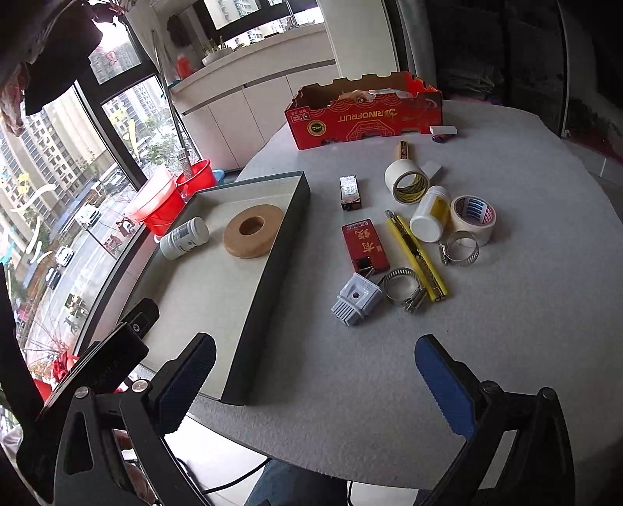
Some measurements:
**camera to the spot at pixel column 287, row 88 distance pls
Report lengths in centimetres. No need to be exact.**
Approximately 100 centimetres.

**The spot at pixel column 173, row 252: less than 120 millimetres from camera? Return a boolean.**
false

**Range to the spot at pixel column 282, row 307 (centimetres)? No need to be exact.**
It's about 23 centimetres away.

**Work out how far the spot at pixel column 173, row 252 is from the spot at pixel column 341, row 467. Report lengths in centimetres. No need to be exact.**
My estimate is 32 centimetres.

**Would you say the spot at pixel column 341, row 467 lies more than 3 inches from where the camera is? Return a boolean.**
true

